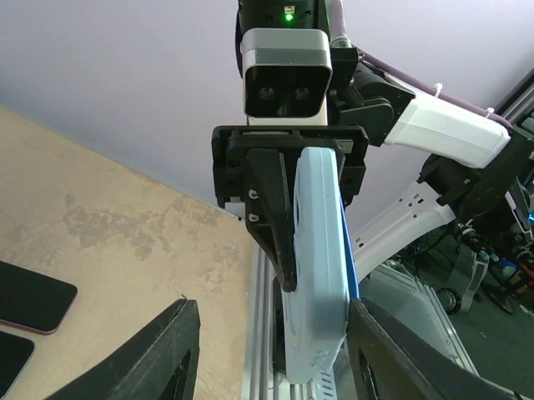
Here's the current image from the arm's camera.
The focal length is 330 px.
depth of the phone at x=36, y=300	0.391 meters.
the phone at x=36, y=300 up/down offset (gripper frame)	Down 0.206 meters.
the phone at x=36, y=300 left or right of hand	Left.
